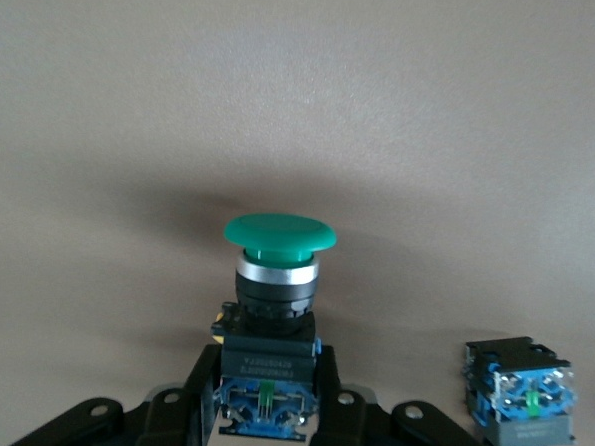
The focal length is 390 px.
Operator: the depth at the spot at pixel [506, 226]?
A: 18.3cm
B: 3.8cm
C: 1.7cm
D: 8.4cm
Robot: A
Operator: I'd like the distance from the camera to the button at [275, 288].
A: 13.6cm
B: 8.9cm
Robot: A
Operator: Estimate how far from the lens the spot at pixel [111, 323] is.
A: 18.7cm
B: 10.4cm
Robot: A
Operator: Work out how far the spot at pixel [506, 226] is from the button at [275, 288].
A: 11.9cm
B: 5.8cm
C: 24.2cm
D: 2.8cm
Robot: A
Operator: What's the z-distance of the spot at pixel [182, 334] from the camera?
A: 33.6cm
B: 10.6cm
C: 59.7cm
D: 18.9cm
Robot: D
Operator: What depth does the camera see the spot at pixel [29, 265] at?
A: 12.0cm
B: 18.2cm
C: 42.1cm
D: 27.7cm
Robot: B
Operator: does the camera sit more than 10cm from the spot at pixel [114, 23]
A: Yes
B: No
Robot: A
